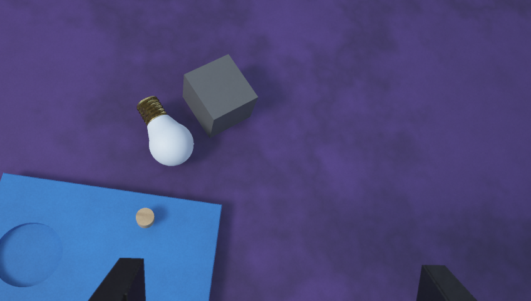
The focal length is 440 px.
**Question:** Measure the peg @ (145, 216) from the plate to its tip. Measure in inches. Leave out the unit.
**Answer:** 0.3

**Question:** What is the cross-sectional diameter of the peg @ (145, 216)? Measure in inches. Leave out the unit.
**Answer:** 0.4

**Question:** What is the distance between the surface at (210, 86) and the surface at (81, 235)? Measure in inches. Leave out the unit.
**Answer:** 4.2

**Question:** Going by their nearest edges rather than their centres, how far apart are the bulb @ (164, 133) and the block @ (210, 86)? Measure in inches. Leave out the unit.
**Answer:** 0.5

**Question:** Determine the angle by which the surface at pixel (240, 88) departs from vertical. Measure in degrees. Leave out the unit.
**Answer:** 90

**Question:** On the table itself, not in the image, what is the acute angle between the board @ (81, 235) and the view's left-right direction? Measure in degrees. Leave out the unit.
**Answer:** 6

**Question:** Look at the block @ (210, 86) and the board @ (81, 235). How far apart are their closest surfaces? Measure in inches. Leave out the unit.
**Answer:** 1.7

